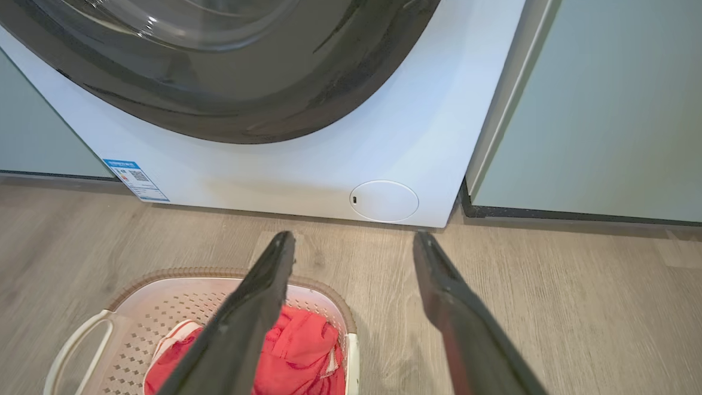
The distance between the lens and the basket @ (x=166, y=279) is 35.8 centimetres.
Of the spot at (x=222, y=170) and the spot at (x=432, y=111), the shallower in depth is the spot at (x=432, y=111).
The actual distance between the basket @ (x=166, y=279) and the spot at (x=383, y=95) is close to 33.9 centimetres.
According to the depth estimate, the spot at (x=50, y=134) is 47.6 centimetres from the camera.
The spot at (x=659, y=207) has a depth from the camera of 43.9 centimetres.
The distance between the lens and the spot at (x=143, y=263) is 54.0 centimetres.
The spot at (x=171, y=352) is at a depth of 37.9 centimetres.
